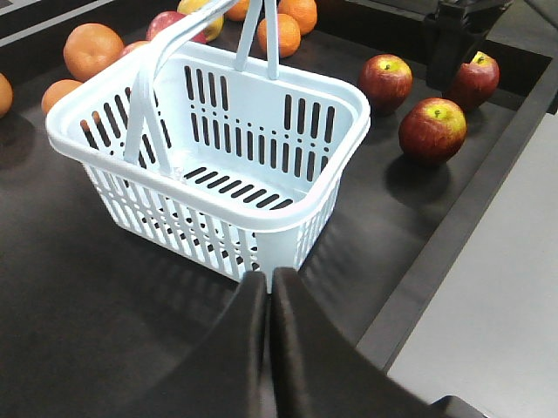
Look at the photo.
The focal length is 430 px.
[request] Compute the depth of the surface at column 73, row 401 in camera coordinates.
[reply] 36.0 cm
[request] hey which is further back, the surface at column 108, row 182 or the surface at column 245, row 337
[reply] the surface at column 108, row 182
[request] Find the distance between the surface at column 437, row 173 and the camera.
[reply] 54.6 cm
